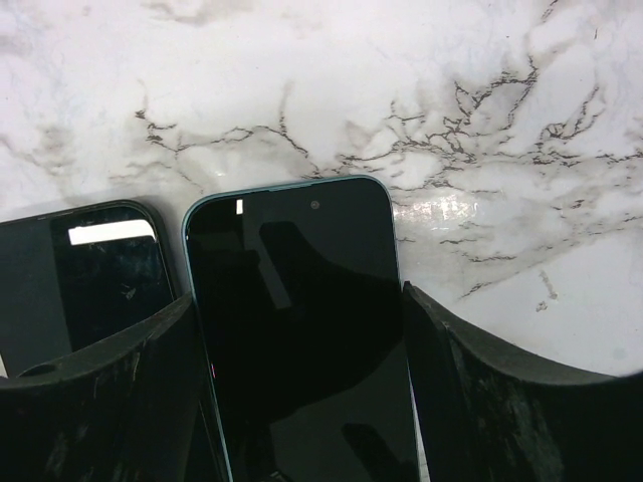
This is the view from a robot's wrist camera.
How far is the spot at (28, 346) from me, looking through this camera, in millimetres? Reply in plain English.
148mm, roughly.
How far from the camera would you say the spot at (464, 118) is, in millimetres? Reply in plain English.
Roughly 146mm from the viewpoint.
Give the depth of the spot at (168, 264) relative to the camera. Give it in millimetres. Reply in plain English.
Somewhere near 145mm.
Let me know the depth of the spot at (255, 377). Give it in millimetres. Reply in plain English.
Depth: 147mm.
Along the viewing direction, how far away is the spot at (526, 52), in millimetres? Reply in plain English.
Roughly 143mm.
How far back from the lens is the spot at (3, 190), in millimetres? Reply in plain English.
The camera is 148mm from the spot at (3, 190).
